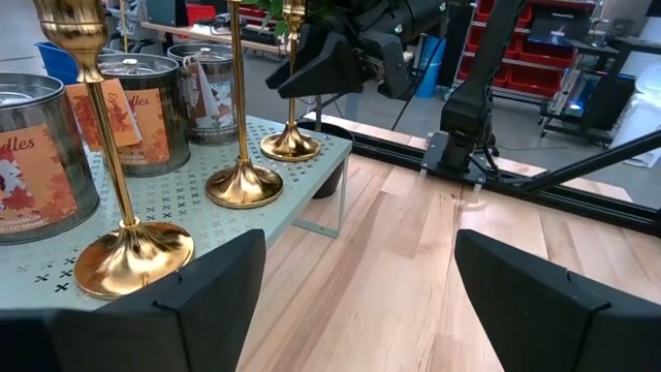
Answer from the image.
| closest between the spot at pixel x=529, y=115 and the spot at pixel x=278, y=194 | the spot at pixel x=278, y=194 |
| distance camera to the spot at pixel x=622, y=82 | 3.35m |
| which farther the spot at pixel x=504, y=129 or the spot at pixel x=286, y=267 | the spot at pixel x=504, y=129 |
